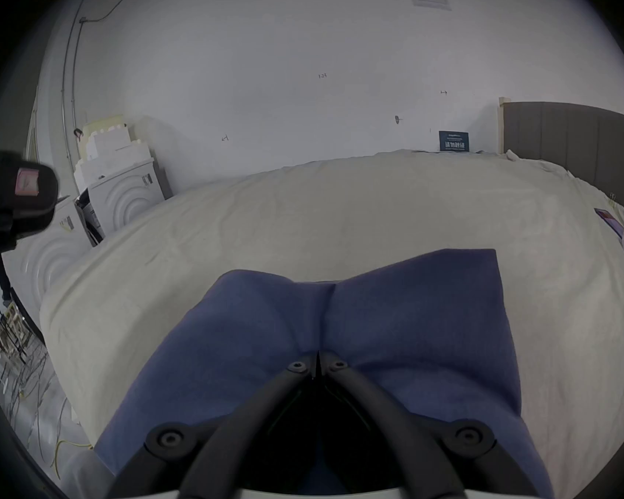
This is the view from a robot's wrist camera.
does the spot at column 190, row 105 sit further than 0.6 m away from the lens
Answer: yes
